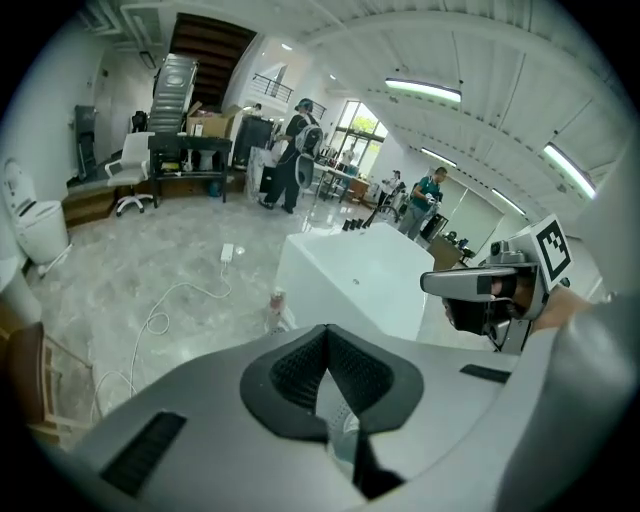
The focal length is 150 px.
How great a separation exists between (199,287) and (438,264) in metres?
2.946

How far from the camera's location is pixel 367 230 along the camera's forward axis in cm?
135.9

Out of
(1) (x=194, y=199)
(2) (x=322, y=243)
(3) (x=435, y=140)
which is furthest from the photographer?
(3) (x=435, y=140)

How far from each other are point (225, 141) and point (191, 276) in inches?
66.61

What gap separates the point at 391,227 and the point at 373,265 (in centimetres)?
114.5

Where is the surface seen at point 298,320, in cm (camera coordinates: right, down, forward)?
(-15.7, 42.8, 89.2)

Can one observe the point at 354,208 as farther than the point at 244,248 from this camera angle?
Yes

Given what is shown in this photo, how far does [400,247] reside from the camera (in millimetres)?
1349

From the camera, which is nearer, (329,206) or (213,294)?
(213,294)

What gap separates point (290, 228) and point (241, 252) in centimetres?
83.4

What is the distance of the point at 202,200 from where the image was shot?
5.885 ft

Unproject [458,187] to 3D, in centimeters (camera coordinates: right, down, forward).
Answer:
(480.2, -231.0, 407.8)

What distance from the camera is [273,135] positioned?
231.3 cm

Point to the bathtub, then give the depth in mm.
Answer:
[350,280], 706 mm

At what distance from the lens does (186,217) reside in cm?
140.5

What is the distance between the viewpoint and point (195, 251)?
1.134 meters

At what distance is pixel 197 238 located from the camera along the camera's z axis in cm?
125.4

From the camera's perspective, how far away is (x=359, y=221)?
4.164 feet
